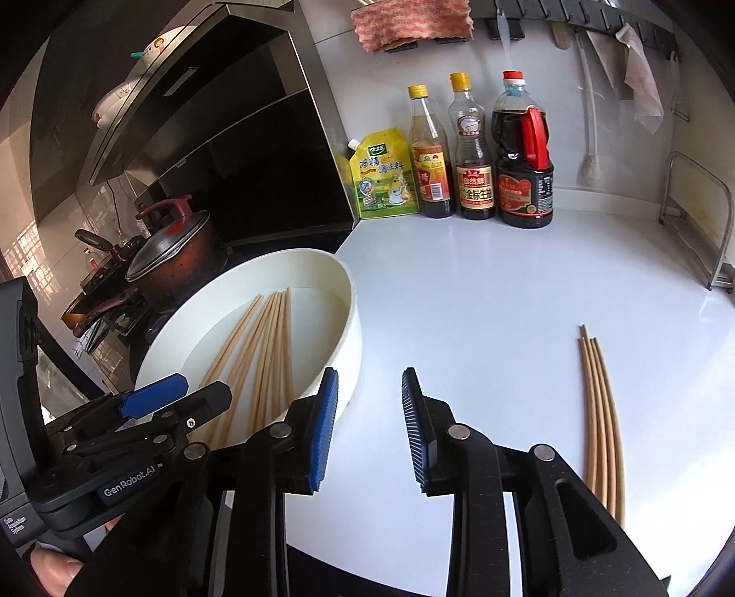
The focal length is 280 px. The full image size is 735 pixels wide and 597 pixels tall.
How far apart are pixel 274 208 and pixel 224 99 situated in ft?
0.958

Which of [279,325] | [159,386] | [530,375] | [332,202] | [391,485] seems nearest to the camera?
[159,386]

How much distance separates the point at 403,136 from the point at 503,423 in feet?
1.641

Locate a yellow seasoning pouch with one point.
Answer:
(385, 178)

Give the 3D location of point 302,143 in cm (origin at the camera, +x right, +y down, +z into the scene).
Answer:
(-12.6, -32.1, 45.4)

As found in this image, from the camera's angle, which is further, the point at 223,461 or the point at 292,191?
the point at 292,191

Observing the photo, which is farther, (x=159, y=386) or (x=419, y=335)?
(x=419, y=335)

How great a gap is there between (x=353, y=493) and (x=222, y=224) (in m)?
0.737

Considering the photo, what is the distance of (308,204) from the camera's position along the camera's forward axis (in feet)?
1.814

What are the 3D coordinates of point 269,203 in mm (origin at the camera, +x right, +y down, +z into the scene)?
(-227, -250, 581)

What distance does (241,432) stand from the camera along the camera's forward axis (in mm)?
235

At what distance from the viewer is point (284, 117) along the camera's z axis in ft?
1.375

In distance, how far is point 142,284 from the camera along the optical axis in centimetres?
35.0

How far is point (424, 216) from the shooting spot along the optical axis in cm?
51.3

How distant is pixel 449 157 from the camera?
419 mm

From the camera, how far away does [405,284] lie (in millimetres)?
375

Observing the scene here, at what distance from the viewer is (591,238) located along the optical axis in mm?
341

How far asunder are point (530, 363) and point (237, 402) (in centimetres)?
29.8

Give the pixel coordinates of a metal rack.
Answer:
[698, 221]
